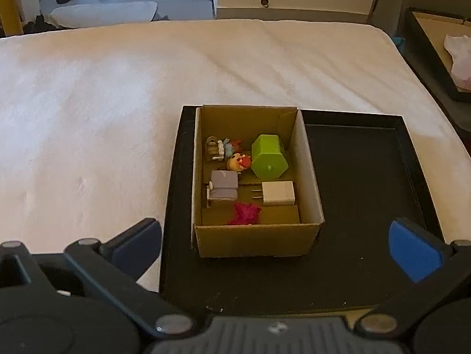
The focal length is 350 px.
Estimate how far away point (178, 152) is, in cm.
51.5
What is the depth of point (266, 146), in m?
0.482
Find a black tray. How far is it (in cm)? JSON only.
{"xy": [365, 163], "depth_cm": 55.5}
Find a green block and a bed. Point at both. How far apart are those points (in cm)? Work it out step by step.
Green block: pixel (269, 156), depth ≈ 47.0 cm
Bed: pixel (45, 116), depth ≈ 54.2 cm
Difference across the image ≈ 41.7 cm
Depth difference = 54.2 - 47.0 = 7.2 cm
Distance = sqrt(difference across the image^2 + depth difference^2) = sqrt(41.7^2 + 7.2^2) = 42.3 cm
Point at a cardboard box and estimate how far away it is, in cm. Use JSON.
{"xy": [257, 238], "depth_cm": 37.1}
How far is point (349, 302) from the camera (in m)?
0.393
